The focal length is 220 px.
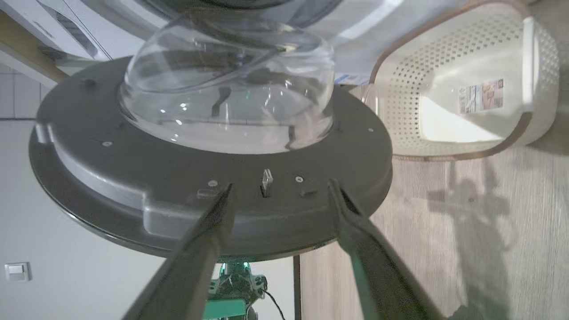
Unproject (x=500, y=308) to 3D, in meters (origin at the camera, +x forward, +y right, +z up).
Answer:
(0.375, 0.424, -0.285)

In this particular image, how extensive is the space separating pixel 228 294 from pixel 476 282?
51.5 centimetres

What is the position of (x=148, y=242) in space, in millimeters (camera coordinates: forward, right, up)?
(140, -87, -54)

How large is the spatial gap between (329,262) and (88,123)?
974 millimetres

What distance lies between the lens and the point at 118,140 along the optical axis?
16.5 cm

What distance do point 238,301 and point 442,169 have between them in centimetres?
54.3

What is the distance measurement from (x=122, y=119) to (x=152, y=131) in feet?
0.096

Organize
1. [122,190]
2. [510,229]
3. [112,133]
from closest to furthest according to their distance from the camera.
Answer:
[122,190], [112,133], [510,229]

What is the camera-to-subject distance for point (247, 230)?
0.463 ft

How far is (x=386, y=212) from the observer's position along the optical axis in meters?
0.670

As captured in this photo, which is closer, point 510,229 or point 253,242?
point 253,242

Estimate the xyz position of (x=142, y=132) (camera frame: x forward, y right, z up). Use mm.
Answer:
(176, -114, 23)

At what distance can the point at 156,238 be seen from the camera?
14.2cm

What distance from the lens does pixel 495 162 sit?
1.342 feet

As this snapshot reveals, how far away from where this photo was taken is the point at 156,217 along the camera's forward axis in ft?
0.449

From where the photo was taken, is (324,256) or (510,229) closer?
(510,229)

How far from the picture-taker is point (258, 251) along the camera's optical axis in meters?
0.146

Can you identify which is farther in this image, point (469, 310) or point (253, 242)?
point (469, 310)

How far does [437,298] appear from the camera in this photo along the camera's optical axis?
0.493 meters

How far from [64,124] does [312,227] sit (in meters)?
0.211

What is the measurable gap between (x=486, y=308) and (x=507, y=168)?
0.928 feet

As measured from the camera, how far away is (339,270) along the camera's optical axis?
867 mm

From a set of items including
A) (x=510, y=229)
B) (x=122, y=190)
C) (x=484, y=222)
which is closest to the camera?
(x=122, y=190)
